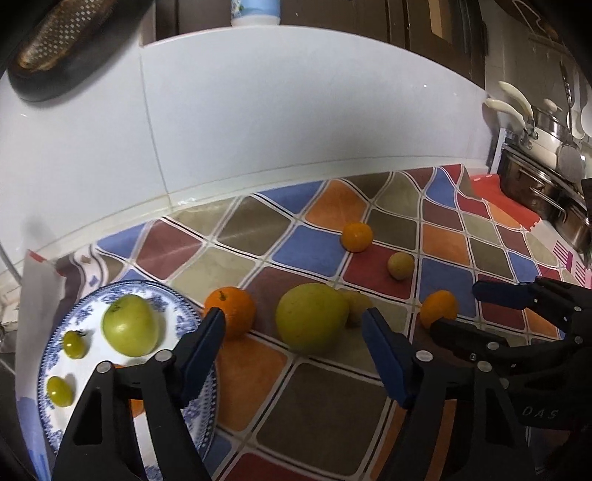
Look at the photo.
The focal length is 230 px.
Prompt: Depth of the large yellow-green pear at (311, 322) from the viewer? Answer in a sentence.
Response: The distance between the lens and the large yellow-green pear at (311, 322) is 13.2 centimeters.

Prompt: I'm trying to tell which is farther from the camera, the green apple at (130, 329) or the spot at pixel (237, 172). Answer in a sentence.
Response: Of the green apple at (130, 329) and the spot at pixel (237, 172), the one with the larger depth is the spot at pixel (237, 172).

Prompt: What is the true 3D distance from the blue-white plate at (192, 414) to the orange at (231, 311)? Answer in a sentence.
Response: Taking depth into account, the blue-white plate at (192, 414) and the orange at (231, 311) are 8.0 centimeters apart.

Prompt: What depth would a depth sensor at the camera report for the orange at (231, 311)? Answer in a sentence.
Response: Measured from the camera, the orange at (231, 311) is 15.2 centimeters away.

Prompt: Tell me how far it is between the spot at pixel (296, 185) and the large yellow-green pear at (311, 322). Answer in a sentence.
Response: The segment joining the spot at pixel (296, 185) and the large yellow-green pear at (311, 322) has a length of 18.4 centimeters.

